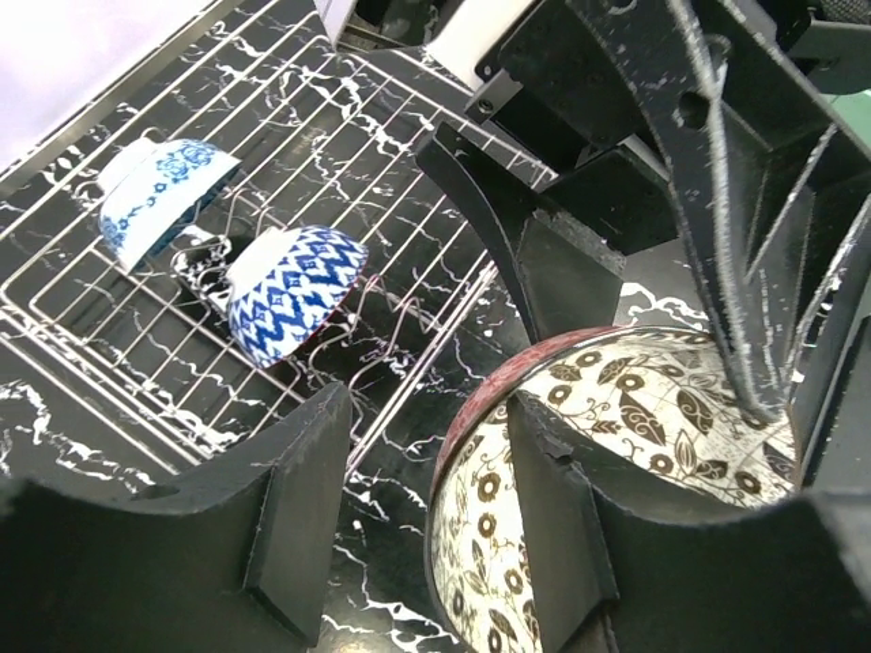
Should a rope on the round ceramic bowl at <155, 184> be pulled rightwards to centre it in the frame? yes
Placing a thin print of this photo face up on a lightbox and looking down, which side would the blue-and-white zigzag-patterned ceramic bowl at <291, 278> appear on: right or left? left
